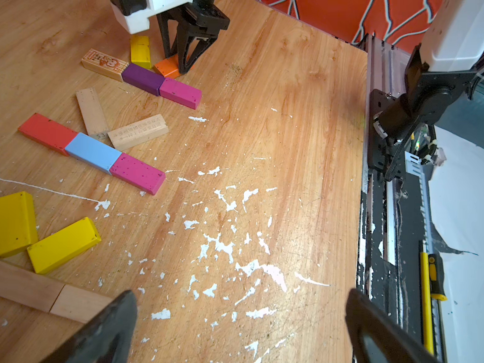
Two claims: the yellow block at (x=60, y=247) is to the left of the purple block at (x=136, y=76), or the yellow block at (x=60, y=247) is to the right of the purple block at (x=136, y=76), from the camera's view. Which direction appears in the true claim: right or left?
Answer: Left.
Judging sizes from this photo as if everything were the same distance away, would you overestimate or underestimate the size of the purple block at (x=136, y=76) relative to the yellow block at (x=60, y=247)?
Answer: Underestimate.
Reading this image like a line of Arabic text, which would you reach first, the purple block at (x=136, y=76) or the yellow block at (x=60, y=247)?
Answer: The purple block.
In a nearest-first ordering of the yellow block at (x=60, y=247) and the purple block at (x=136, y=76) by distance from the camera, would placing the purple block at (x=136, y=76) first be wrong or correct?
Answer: Wrong.
